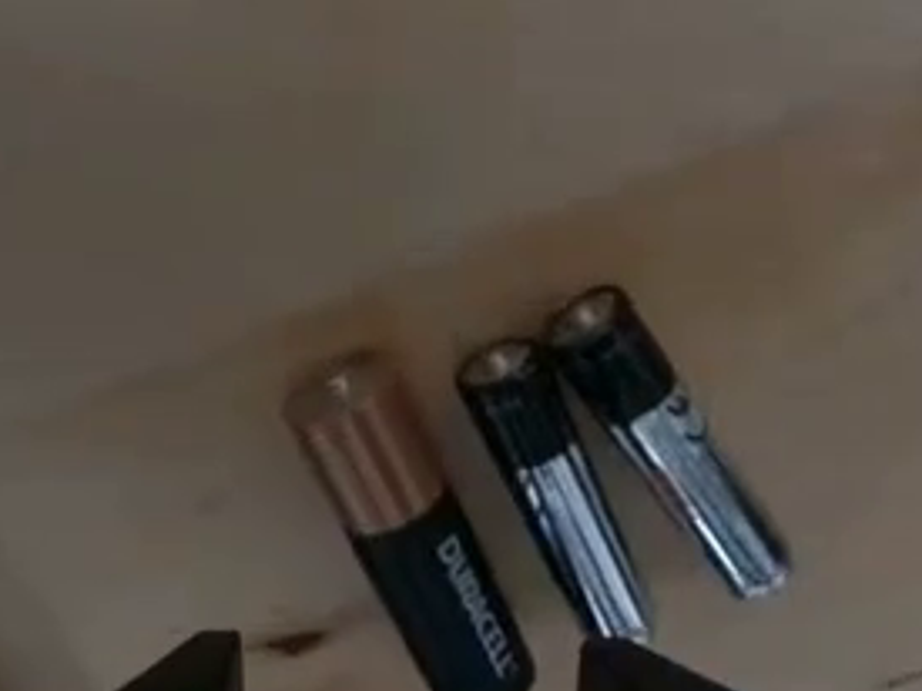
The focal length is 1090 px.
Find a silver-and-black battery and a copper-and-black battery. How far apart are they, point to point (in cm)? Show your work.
Silver-and-black battery: at (608, 350), depth ≈ 12.0 cm
Copper-and-black battery: at (347, 410), depth ≈ 12.4 cm
Offset across the image ≈ 2.9 cm
Depth offset = 12.4 - 12.0 = 0.4 cm
Straight-line distance = √(offset across the image² + depth offset²) = √(2.9² + 0.4²) = 2.9 cm
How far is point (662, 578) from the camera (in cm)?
14.3
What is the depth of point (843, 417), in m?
0.13
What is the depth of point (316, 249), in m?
0.12
